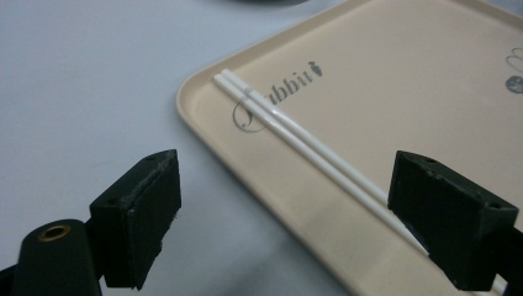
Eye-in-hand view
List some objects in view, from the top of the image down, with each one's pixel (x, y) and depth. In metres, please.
- beige plastic tray: [373, 80]; 0.242 m
- white chopstick: [226, 85]; 0.222 m

